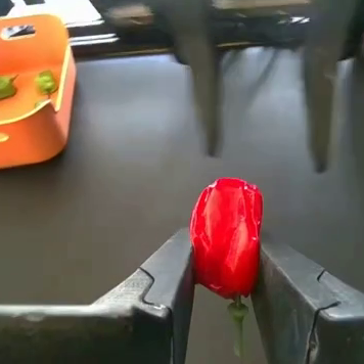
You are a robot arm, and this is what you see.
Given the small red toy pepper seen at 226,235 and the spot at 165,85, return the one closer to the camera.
That's the small red toy pepper seen at 226,235.
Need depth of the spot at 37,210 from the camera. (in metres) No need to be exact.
Estimated at 0.35 metres.
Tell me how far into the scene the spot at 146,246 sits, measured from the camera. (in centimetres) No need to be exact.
Depth: 31 centimetres.
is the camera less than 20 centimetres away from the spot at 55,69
No
